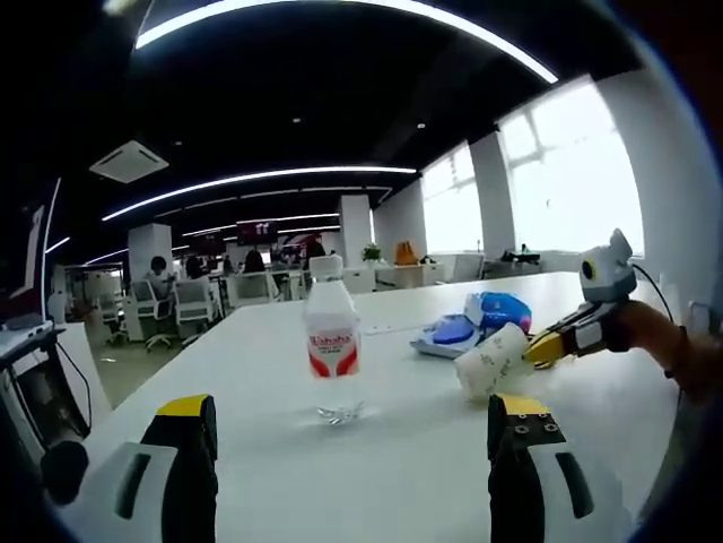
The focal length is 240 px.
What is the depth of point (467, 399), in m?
0.25
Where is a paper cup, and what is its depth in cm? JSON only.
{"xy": [488, 367], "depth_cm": 22.7}
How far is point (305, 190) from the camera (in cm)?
521.5
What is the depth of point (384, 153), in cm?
380.5
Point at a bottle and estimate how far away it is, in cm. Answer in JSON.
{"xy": [330, 313], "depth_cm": 21.6}
